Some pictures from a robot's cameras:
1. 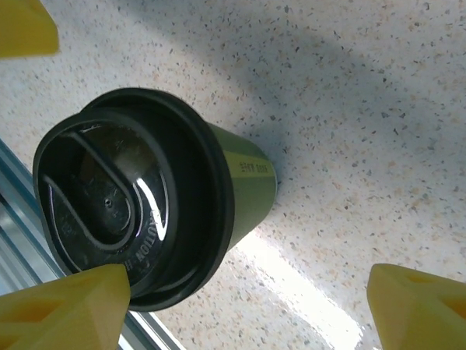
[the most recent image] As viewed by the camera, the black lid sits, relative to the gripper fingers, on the left.
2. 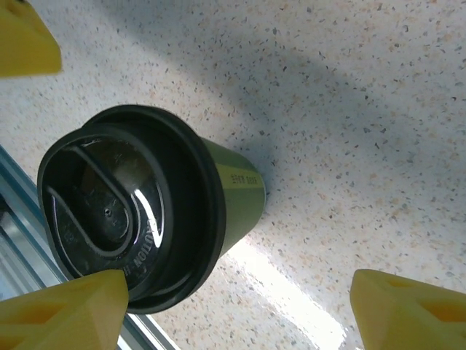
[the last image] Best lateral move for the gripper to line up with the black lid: left.
